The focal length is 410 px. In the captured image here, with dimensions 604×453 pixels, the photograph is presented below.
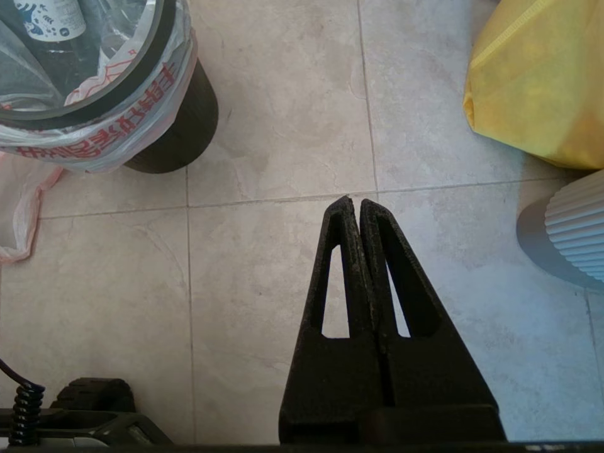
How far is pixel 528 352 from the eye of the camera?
593 mm

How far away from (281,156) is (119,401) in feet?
1.403

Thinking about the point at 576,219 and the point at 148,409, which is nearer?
the point at 576,219

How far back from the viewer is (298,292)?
635 millimetres

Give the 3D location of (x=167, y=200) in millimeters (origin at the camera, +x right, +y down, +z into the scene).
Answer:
(-220, -43, 676)

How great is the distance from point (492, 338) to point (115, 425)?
0.513 m

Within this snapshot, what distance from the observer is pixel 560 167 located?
62.6 cm

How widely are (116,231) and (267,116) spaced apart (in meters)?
0.310

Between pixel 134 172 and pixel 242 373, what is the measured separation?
0.372 metres

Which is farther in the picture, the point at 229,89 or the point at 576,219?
the point at 229,89

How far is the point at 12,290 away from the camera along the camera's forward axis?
67.3 centimetres

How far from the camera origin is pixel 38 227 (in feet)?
2.250

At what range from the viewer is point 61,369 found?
0.646 m

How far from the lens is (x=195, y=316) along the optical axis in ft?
2.104

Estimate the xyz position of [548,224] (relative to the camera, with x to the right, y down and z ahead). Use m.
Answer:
(0.328, -0.002, 0.520)

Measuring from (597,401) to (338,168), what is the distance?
0.529 metres

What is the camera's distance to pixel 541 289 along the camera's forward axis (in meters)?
0.606

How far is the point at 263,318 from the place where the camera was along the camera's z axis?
63.2 cm

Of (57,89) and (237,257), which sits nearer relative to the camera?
(57,89)

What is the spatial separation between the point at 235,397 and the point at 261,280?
18.1 centimetres

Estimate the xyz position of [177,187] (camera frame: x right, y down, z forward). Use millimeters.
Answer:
(-205, -64, 678)
